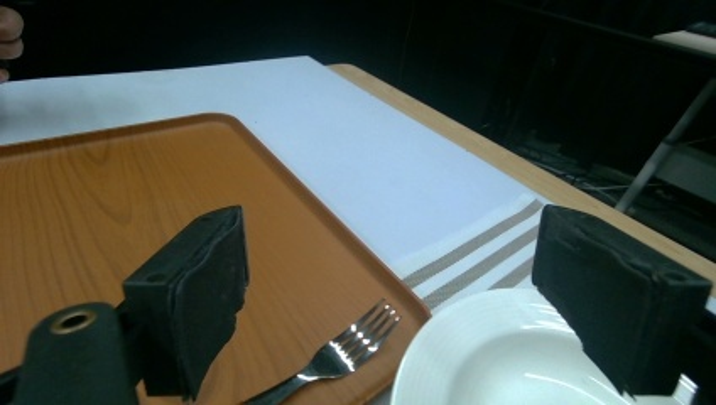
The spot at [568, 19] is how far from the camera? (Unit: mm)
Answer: 1018 millimeters.
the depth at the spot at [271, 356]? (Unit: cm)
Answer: 23.0 centimeters.
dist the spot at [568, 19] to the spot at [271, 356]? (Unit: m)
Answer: 1.186 meters.
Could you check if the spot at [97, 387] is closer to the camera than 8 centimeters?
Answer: Yes.
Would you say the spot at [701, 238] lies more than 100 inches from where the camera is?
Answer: No.
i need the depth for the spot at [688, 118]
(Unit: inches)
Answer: 49.7 inches.
